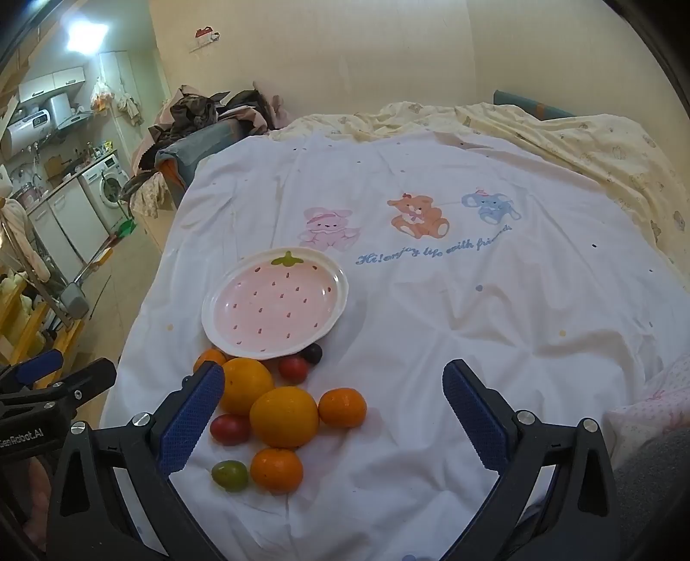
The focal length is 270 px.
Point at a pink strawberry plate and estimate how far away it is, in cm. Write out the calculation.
Position in the image: (276, 304)
Edges: (203, 327), (347, 280)
Size in the image = √((347 - 203)² + (327 - 280)²) = 151 px
Actual size ≈ 19.4 cm
Distance from the camera = focal length · actual size / size in the image = 270 · 19.4 / 151 = 34.7 cm
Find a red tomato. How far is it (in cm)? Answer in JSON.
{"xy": [230, 430], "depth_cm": 20.9}
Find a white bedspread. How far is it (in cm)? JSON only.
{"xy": [431, 323], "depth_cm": 28.8}
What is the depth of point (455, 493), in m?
0.145
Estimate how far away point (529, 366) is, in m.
0.218
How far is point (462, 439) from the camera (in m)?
0.179
